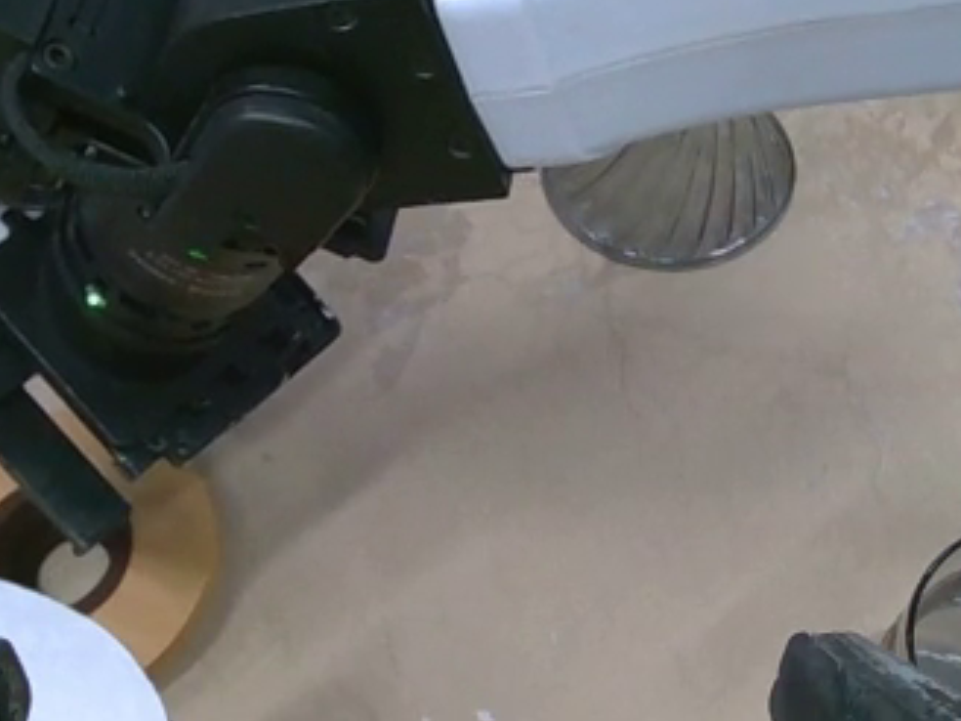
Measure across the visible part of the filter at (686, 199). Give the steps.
Real span ~ 10.2 cm
Edge pixels: (569, 231), (796, 171)
Apparent span = sqrt((796 - 569)**2 + (231 - 171)**2) = 235 px
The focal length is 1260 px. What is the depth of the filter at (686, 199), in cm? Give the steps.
Depth = focal length * real span / apparent span = 1260 * 10.2 / 235 = 54.7 cm
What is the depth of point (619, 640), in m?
0.459
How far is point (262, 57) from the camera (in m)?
0.235
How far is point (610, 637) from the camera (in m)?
0.460
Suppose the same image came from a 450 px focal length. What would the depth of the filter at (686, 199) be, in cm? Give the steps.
Depth = focal length * real span / apparent span = 450 * 10.2 / 235 = 19.5 cm
